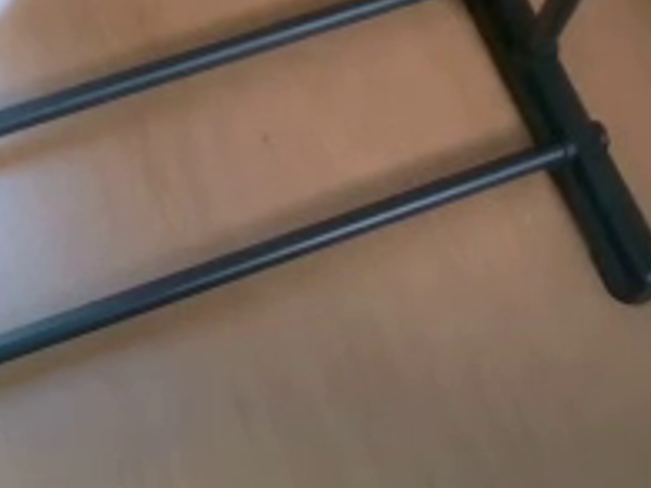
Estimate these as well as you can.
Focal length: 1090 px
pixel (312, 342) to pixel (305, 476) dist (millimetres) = 95
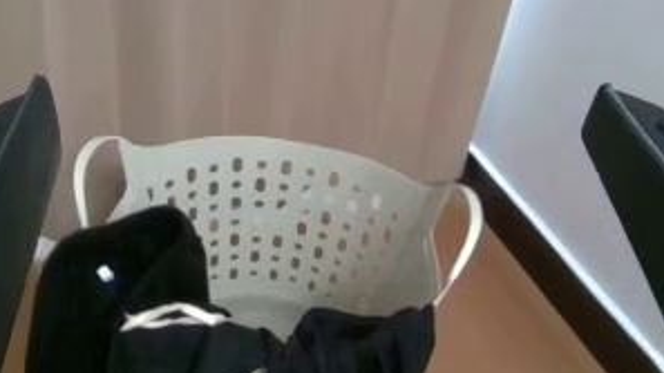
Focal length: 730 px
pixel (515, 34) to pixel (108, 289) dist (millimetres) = 870
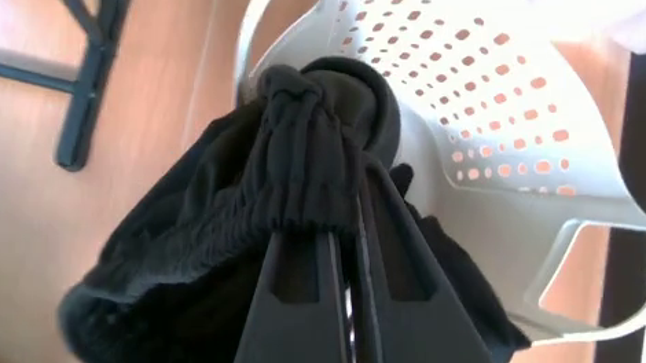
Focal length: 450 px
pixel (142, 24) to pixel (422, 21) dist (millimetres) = 454
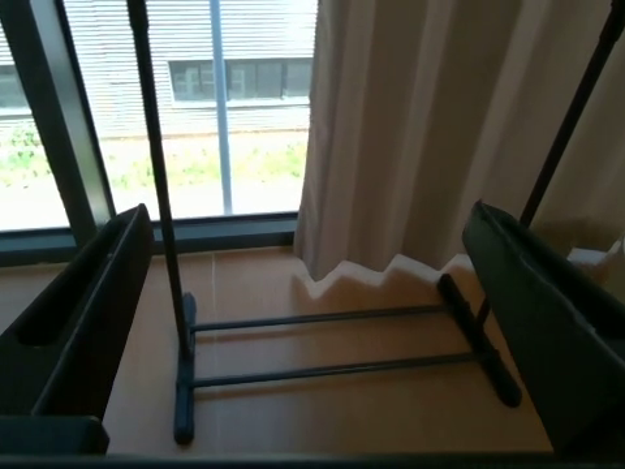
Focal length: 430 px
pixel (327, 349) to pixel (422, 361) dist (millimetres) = 246
